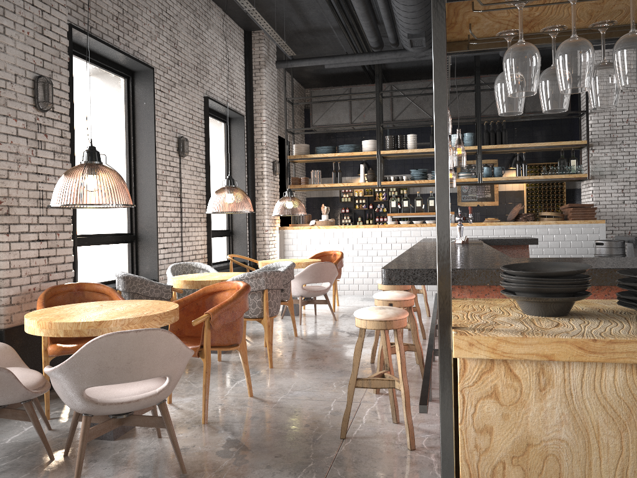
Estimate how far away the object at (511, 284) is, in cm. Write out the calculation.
Edges: (500, 283), (591, 284)
Physical size: about 27.7 cm
Size in the image = sqrt((591 - 500)^2 + (284 - 283)^2) = 91 px
Focal length: about 550 px
Depth = focal length * physical size / size in the image = 550 * 27.7 / 91 = 167.4 cm
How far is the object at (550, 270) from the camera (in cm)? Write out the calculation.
Edges: (500, 269), (588, 269)
Physical size: about 26.8 cm
Size in the image = 588 - 500 = 88 px
Depth = focal length * physical size / size in the image = 550 * 26.8 / 88 = 167.5 cm
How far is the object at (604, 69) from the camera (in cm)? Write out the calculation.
Edges: (605, 20), (605, 108)
Physical size: about 28.2 cm
Size in the image = 108 - 20 = 88 px
Depth = focal length * physical size / size in the image = 550 * 28.2 / 88 = 176.2 cm
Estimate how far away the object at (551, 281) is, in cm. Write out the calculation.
Edges: (501, 278), (590, 279)
Physical size: about 27.3 cm
Size in the image = sqrt((590 - 501)^2 + (279 - 278)^2) = 89 px
Depth = focal length * physical size / size in the image = 550 * 27.3 / 89 = 168.7 cm
